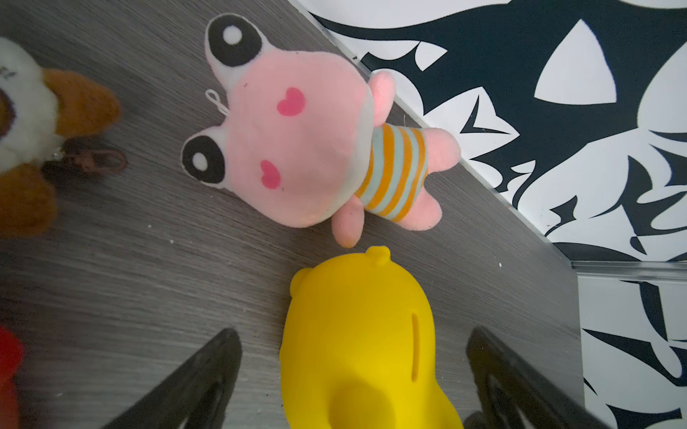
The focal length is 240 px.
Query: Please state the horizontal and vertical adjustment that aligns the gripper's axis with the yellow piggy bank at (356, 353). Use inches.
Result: 0.1 inches to the right, then 0.8 inches down
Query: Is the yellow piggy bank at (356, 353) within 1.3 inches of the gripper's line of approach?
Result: Yes
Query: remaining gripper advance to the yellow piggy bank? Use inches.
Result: ~0.4 inches
